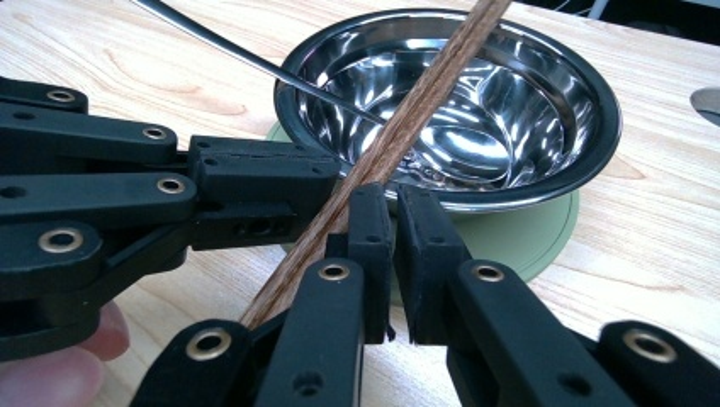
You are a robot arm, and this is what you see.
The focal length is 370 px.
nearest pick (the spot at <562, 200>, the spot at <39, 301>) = spot at <39, 301>
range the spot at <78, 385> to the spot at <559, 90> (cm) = 19.4
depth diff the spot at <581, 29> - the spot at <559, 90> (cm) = 12.4
